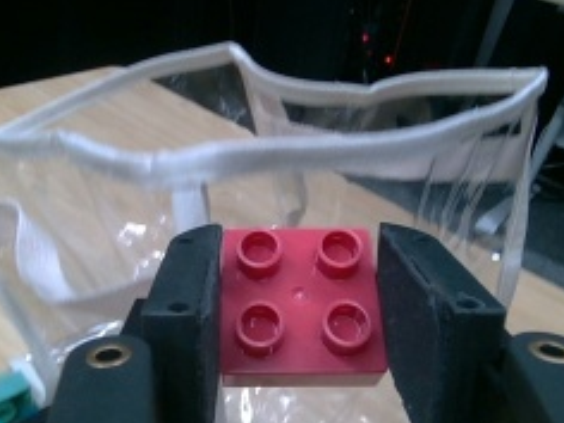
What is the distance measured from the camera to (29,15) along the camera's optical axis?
136.6cm

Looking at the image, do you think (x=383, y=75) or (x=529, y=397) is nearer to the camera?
(x=529, y=397)

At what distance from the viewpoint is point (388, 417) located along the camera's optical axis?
322mm

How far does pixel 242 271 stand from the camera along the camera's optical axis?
0.105 m

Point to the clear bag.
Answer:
(111, 199)

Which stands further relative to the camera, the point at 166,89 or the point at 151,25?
the point at 151,25

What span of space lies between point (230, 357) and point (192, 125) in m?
0.547

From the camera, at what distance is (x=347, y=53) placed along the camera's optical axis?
6.472 feet

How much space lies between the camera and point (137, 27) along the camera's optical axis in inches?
64.56

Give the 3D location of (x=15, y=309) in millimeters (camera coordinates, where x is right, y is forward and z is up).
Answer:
(-131, 247, -48)

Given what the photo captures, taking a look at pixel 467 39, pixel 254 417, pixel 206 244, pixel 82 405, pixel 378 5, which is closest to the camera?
pixel 82 405

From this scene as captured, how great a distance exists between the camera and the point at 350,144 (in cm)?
16.3

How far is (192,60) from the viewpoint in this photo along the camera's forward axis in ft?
0.993

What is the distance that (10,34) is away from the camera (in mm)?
1350

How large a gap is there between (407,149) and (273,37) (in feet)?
5.124

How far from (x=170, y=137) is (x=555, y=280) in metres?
1.379

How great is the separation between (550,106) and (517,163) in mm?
1732

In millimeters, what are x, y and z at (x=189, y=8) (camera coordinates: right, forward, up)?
(-280, 1581, 615)

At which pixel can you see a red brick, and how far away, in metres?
(302,307), 0.100 metres
